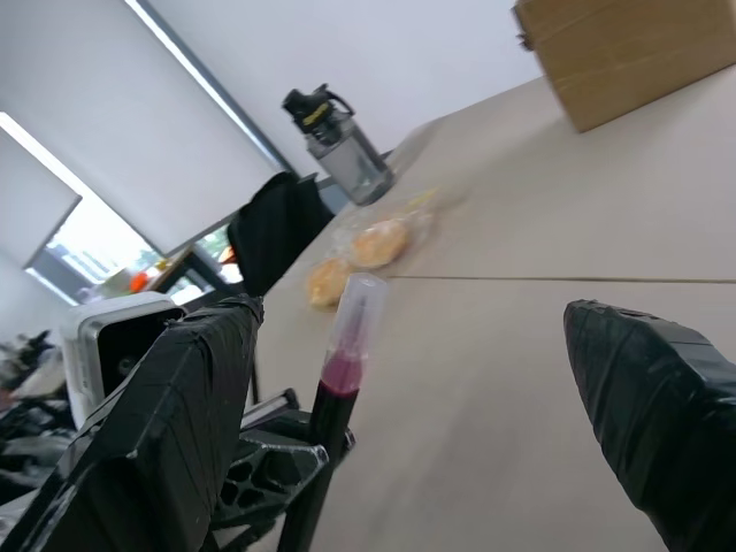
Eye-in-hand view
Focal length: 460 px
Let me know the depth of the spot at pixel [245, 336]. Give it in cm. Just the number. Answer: 9.4
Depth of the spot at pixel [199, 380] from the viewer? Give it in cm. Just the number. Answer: 6.9
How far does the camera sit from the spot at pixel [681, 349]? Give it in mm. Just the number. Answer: 69
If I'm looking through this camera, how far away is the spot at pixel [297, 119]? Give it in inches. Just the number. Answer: 27.0
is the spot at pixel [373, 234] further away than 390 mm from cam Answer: Yep.
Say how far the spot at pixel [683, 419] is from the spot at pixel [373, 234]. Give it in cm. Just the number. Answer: 45.3
